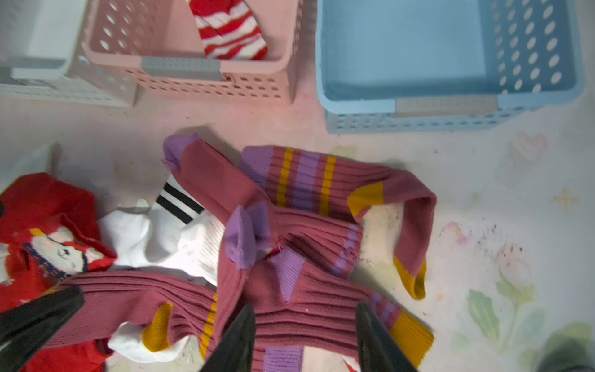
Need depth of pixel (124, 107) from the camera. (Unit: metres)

roughly 0.304 metres

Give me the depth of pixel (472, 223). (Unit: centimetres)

roughly 24.5 centimetres

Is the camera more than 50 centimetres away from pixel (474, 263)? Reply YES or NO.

NO

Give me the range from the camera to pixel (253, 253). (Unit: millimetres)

roughly 183 millimetres

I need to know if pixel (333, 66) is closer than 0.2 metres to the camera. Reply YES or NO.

NO

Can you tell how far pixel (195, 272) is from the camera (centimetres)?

roughly 25.2 centimetres

